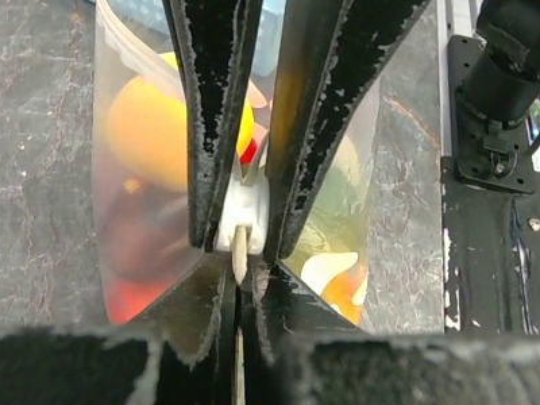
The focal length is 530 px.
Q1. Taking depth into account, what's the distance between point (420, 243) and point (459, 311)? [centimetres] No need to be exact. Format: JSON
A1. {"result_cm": 6}

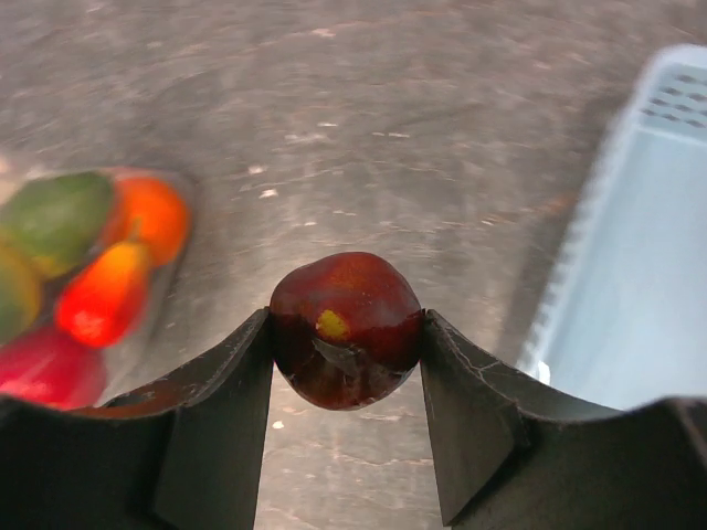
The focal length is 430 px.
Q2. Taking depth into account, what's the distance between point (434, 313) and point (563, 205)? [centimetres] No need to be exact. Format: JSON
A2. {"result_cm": 23}

